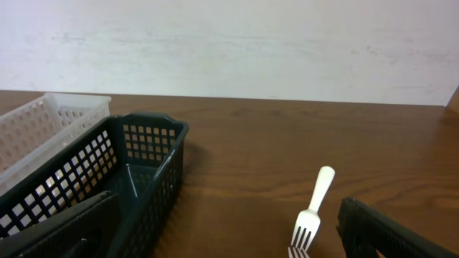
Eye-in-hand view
Q1. how far left-right is the white container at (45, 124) relative to the hand
Measure in cm. A rough figure will do.
A1. left: 30 cm

Q2. Is the black basket at (123, 160) on the gripper's right or left side?
A2. left

Q3. What is the distance between the camera and the black basket at (123, 160), in cm? A rough figure will do.
A3. 37 cm

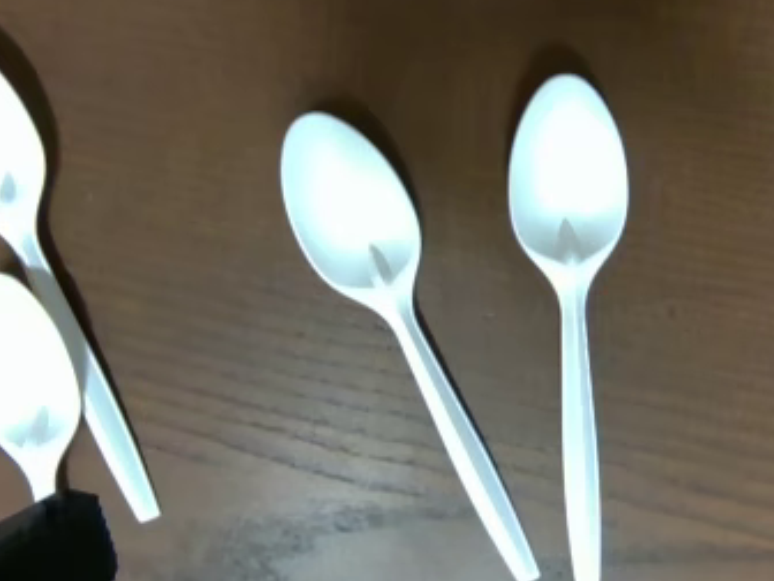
Q4. how far left-right is the white spoon at (14, 356) relative to the hand
Measure in cm. A rough figure will do.
A4. left: 14 cm

Q5. What is the distance between the camera and the white spoon at (14, 356), in cm? A rough figure will do.
A5. 24 cm

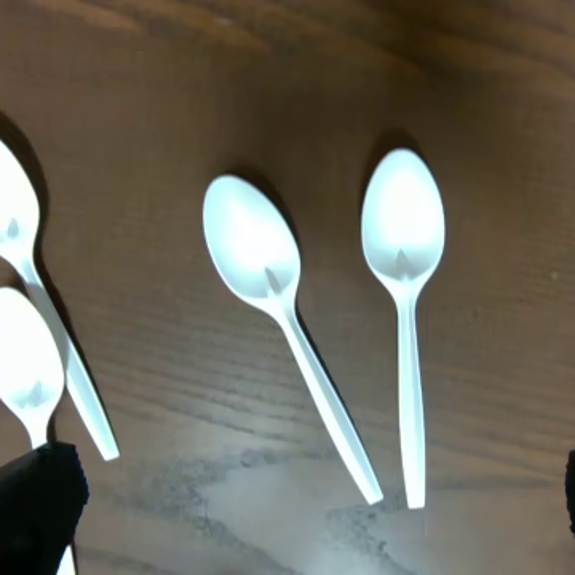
Q6. how far left-right is the white spoon at (18, 344) relative to the hand
Measure in cm. A rough figure will do.
A6. left: 14 cm

Q7. What is the distance between the camera and the white spoon at (18, 344), in cm? A rough figure will do.
A7. 24 cm

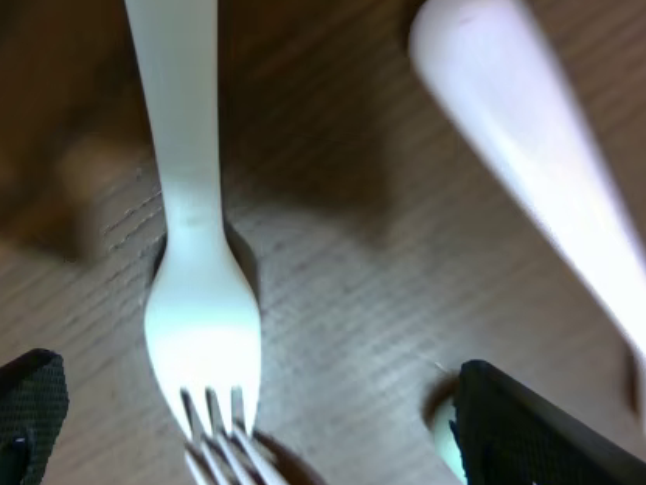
Q8. how far left-right is the white spoon at (483, 58) relative to the hand
Measure in cm. A rough figure will do.
A8. right: 5 cm

Q9. What is the distance between the camera and the fork at (201, 319), in cm? A rough figure will do.
A9. 11 cm

